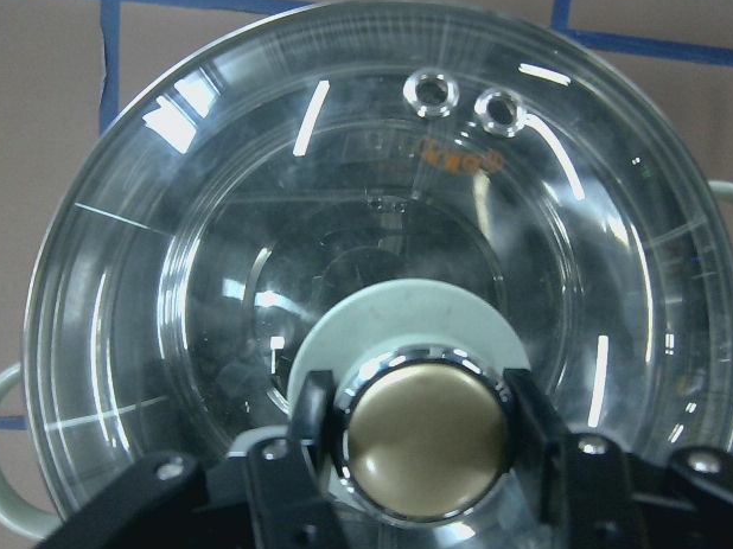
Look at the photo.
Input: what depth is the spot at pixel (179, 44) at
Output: That's 0.293 m.
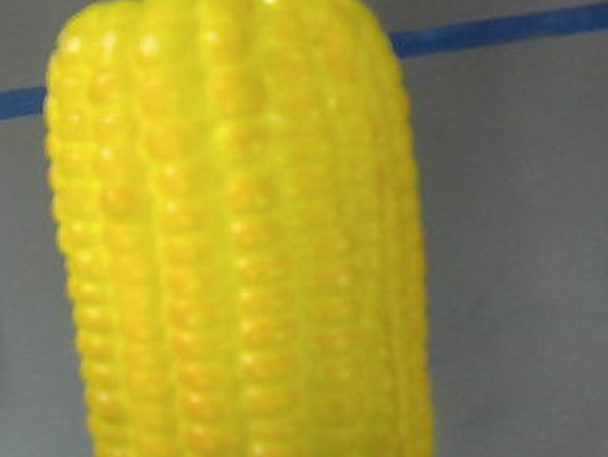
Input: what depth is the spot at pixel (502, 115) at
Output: That's 0.333 m.
